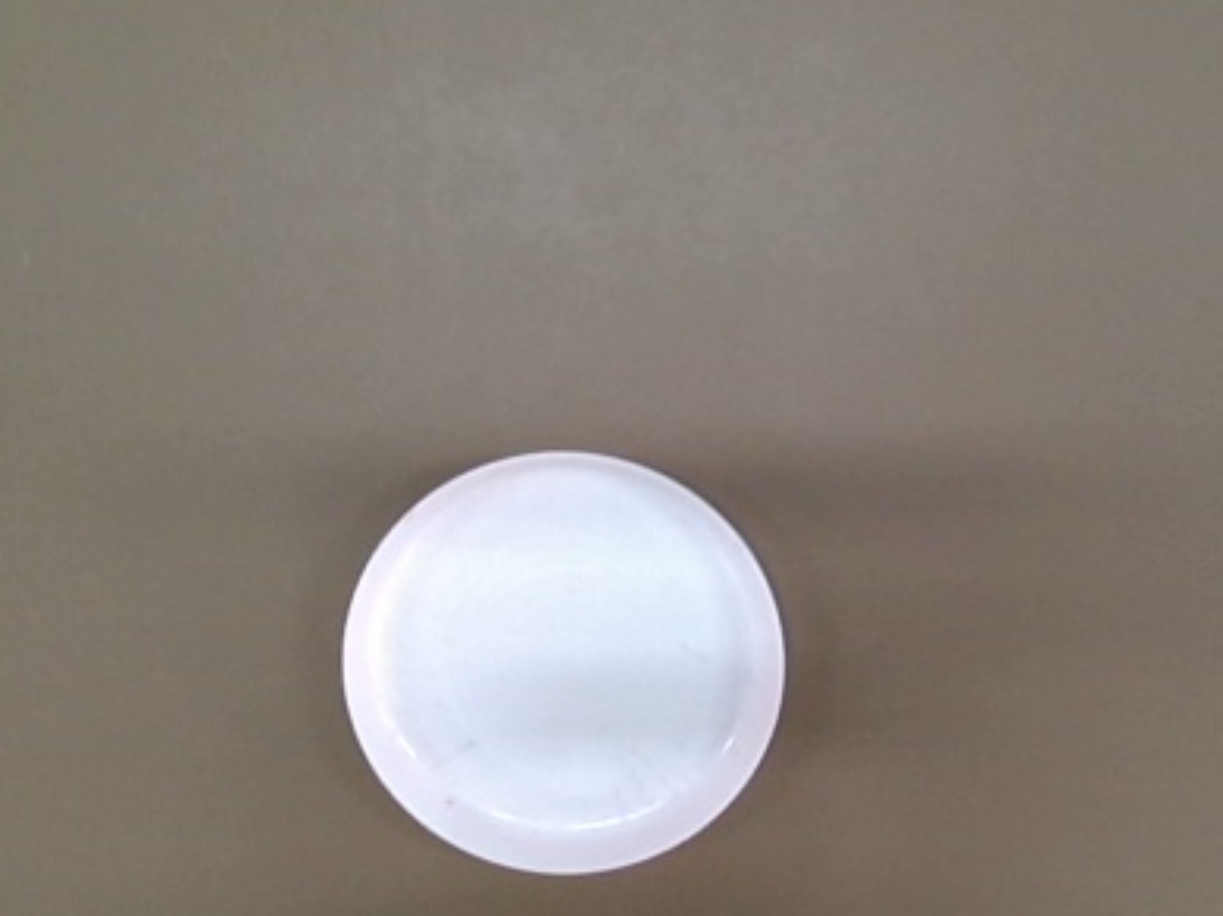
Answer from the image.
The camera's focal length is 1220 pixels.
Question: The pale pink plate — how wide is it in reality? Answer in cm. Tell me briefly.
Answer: Around 18.7 centimetres across.

